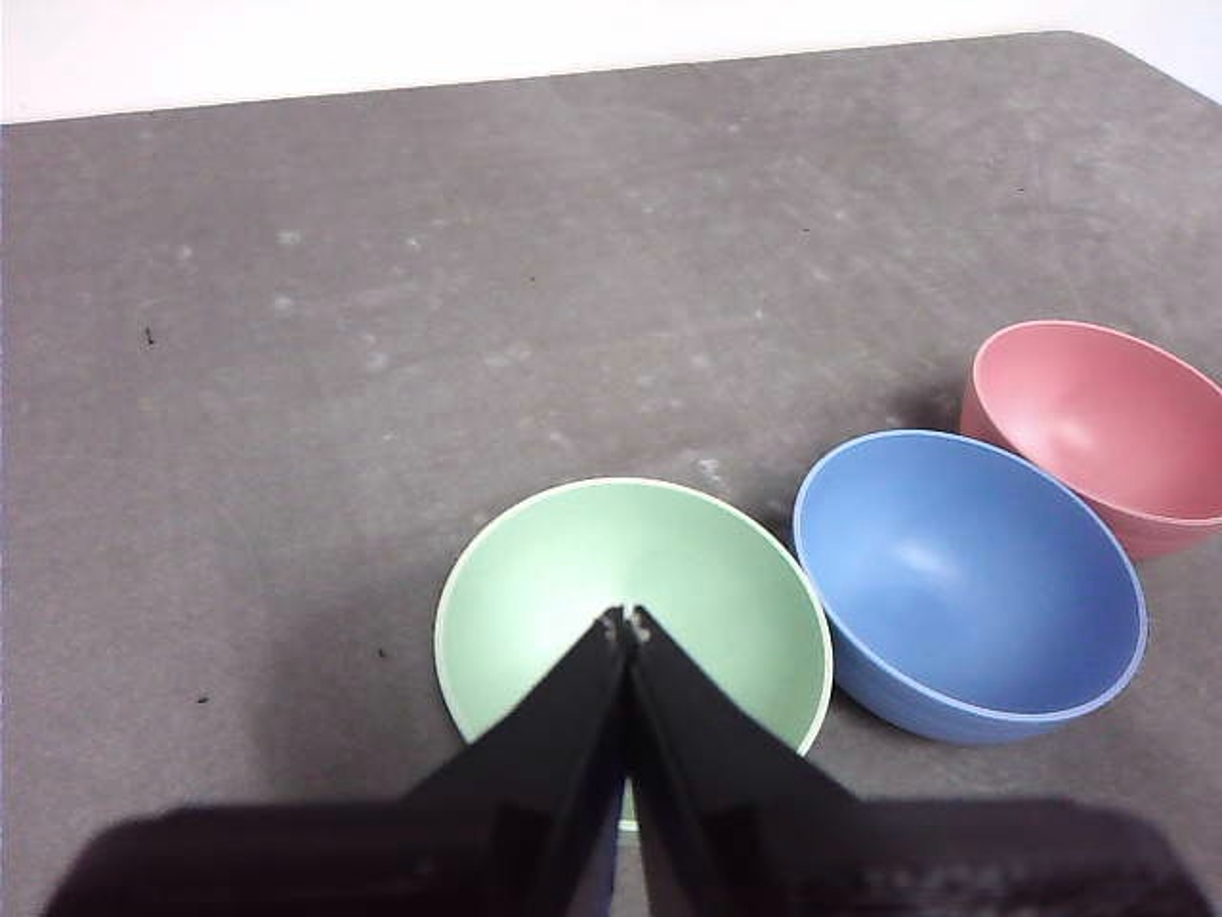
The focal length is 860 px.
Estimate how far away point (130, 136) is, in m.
0.66
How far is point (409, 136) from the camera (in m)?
0.71
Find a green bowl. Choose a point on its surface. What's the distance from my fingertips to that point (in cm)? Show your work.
Where the fingertips would meet: pixel (625, 635), depth ≈ 13.3 cm
Green bowl: pixel (579, 549), depth ≈ 38.6 cm
Ahead = object depth − fingertip depth = 38.6 − 13.3 = 25.3 cm
Right of the fingertips ≈ -2.1 cm
Down from the fingertips ≈ 1.3 cm
Distance = √(ahead² + right² + down²) = √(25.3² + (-2.1)² + 1.3²) = 25.4 cm
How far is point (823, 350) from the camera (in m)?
0.57
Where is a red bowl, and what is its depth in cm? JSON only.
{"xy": [1096, 405], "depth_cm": 51.0}
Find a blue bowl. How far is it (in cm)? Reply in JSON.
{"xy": [982, 597], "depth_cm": 41.9}
